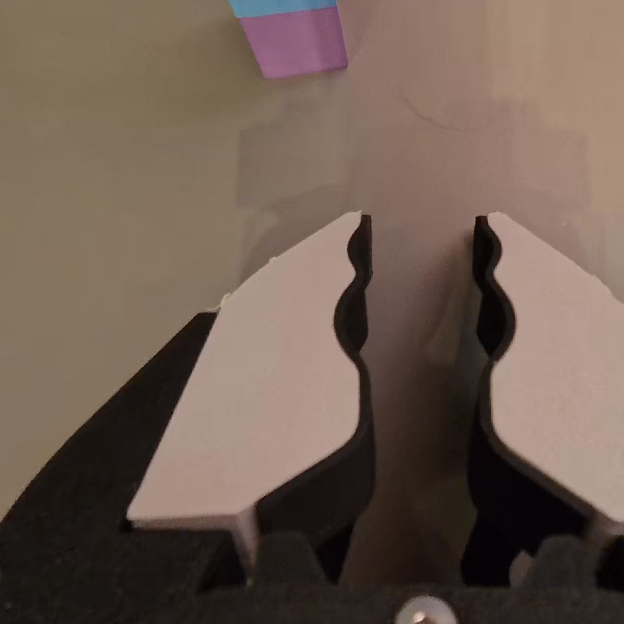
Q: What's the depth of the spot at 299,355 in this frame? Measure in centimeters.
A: Roughly 8.7 centimeters from the viewpoint.
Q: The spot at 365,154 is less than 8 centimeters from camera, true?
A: no
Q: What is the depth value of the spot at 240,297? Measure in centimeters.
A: I'd estimate 10.1 centimeters.
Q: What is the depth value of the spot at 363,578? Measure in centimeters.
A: Roughly 13.7 centimeters from the viewpoint.
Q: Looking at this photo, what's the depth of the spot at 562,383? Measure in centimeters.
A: The camera is 7.5 centimeters from the spot at 562,383.
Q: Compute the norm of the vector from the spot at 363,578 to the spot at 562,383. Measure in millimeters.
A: My estimate is 85 millimeters.
